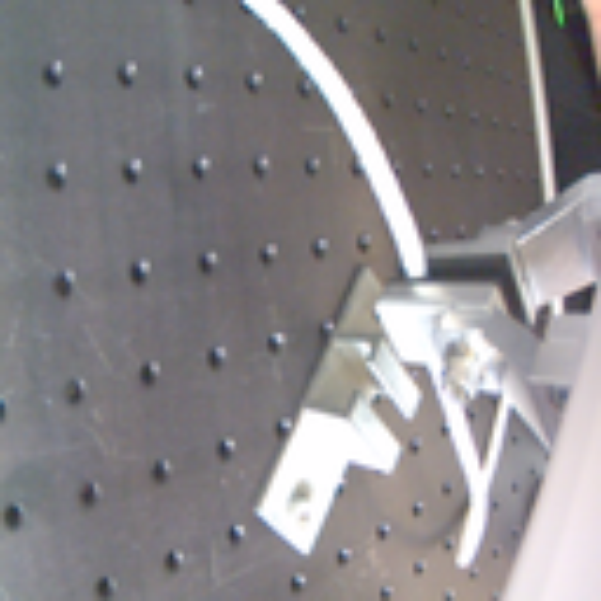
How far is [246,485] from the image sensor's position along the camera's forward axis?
176mm

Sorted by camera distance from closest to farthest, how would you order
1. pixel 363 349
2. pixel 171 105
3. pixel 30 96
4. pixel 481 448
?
pixel 30 96, pixel 171 105, pixel 363 349, pixel 481 448

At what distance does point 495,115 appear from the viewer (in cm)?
28.6

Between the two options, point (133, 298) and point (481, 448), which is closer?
point (133, 298)

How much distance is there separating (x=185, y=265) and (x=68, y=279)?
4.0cm

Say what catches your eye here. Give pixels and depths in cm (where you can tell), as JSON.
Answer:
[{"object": "fixture", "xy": [335, 443], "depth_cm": 19.1}, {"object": "cable", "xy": [354, 143]}]

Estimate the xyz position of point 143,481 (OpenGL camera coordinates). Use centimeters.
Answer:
(-5.0, -4.5, -15.2)

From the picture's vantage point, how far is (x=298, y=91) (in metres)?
0.194

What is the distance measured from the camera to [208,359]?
0.553 feet

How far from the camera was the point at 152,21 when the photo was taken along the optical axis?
15.7 cm

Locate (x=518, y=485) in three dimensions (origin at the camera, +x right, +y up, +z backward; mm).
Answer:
(148, -93, -298)

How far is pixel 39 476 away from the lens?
13.3cm

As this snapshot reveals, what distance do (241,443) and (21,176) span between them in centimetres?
10.2

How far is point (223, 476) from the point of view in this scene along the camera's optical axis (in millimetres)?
170

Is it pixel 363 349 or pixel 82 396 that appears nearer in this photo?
pixel 82 396

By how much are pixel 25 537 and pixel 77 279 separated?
62 millimetres

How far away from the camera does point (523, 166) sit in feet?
1.009
